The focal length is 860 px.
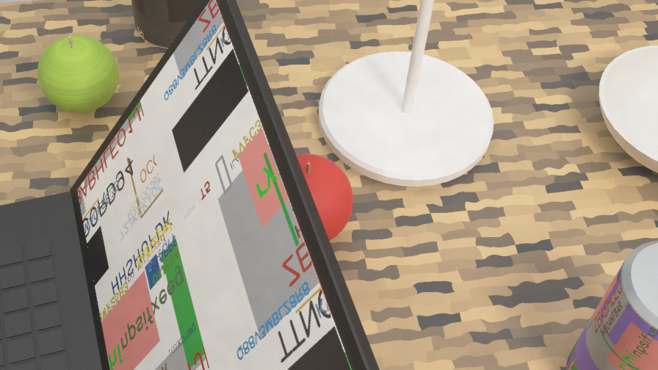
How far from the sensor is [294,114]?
712 millimetres

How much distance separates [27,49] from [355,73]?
28.3 cm

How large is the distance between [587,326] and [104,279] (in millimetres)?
313

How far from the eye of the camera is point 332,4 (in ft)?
2.631

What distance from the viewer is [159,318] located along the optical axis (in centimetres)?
50.5

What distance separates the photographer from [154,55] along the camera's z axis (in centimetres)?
74.6

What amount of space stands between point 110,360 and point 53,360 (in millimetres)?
39

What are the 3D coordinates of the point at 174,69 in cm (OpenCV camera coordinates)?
(-9.8, -7.4, 54.8)

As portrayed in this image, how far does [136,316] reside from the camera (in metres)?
0.527

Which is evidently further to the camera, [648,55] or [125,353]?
[648,55]

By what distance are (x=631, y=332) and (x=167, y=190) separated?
11.20 inches

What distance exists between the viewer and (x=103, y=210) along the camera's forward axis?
0.587 meters

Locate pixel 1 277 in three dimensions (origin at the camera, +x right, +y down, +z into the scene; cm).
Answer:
(-22.3, 6.3, 58.4)

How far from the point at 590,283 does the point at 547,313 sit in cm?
4.5

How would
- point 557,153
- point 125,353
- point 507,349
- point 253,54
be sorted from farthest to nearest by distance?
1. point 557,153
2. point 507,349
3. point 125,353
4. point 253,54

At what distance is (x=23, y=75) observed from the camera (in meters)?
0.721

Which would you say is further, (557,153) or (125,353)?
(557,153)

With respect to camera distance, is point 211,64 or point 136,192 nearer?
point 211,64

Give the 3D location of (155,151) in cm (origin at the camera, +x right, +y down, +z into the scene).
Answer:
(-11.0, -2.1, 54.7)

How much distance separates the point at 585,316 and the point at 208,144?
0.298 metres

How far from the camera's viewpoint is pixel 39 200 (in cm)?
62.7

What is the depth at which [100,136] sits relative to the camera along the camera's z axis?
68.4 centimetres

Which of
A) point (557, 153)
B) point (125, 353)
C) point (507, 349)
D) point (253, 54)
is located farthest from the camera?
point (557, 153)
